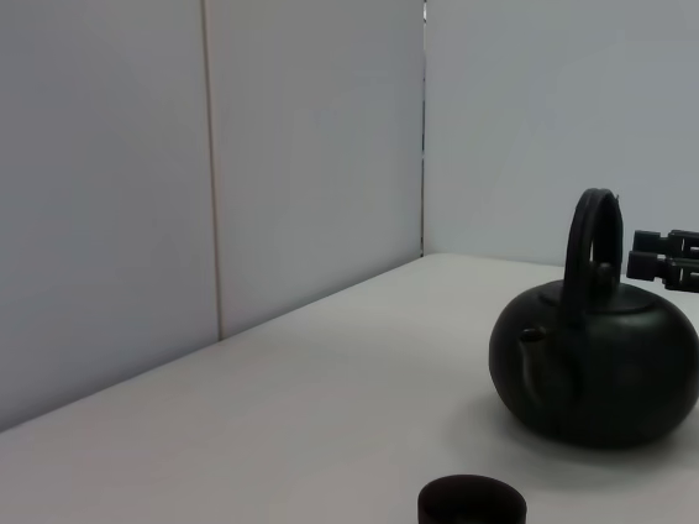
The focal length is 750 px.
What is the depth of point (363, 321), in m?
0.732
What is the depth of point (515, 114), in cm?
93.4
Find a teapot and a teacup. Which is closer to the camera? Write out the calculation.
Teapot: pixel (598, 368), depth ≈ 43.8 cm
Teacup: pixel (473, 509), depth ≈ 39.1 cm
Compare the depths: 39.1 < 43.8
Closer to the camera: teacup
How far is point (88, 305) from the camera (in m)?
0.555
